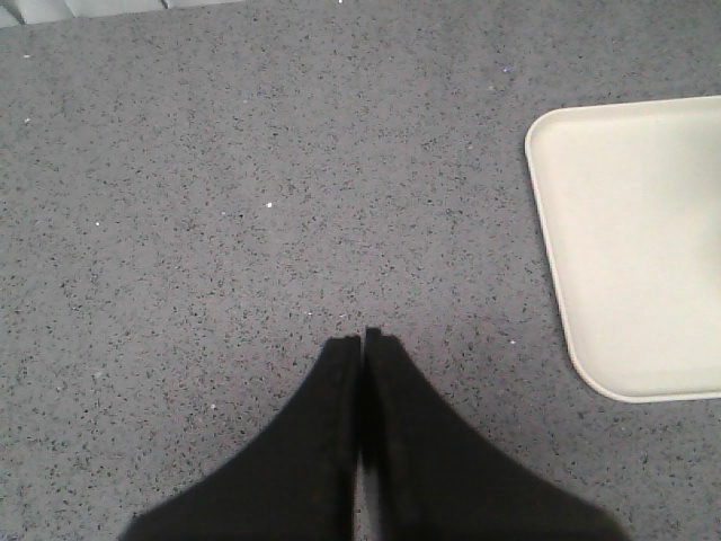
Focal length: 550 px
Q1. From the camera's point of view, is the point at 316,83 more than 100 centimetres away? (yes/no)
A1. no

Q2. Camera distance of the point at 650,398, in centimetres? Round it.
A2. Roughly 34 centimetres.

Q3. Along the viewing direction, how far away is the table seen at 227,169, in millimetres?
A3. It's 443 millimetres away.

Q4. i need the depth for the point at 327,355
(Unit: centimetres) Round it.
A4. Looks like 11 centimetres.

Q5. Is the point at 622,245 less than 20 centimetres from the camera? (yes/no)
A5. no

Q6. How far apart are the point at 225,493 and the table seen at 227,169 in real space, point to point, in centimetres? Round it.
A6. I get 40 centimetres.

